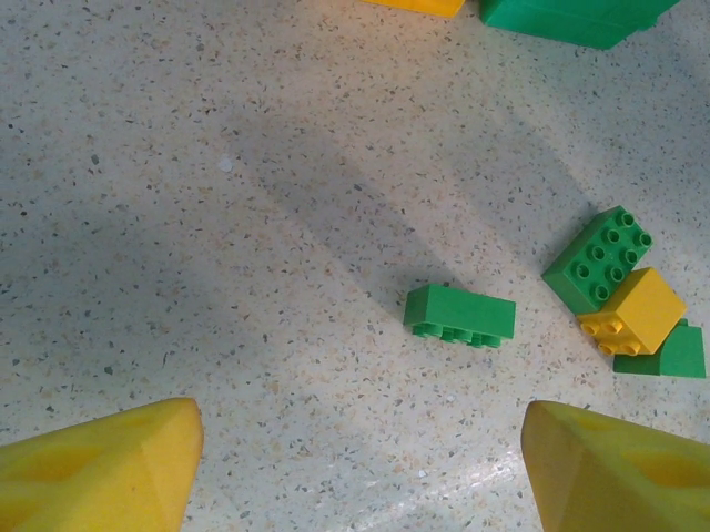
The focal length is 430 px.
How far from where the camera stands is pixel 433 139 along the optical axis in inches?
10.34

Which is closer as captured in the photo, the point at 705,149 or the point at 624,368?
the point at 624,368

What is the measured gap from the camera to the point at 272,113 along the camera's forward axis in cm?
24.3

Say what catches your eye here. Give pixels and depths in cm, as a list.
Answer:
- loose green lego (460, 314): 21.1 cm

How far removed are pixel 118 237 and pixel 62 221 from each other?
1.05 inches

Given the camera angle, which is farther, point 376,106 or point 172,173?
point 376,106

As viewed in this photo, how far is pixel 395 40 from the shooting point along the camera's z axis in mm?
270

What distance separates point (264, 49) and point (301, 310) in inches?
6.03

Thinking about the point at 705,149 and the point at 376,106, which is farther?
the point at 705,149

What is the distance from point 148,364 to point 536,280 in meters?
0.219

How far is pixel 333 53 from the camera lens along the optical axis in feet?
0.849

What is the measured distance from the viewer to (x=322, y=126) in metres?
0.248

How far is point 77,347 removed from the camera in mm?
199

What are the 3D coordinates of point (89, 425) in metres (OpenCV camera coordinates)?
(-0.047, 0.029, 0.076)

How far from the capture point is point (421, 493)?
0.221 m

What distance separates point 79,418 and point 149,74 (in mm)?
177

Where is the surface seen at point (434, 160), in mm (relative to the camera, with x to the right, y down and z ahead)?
(48, -63, 260)

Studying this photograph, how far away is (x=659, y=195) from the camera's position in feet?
0.965
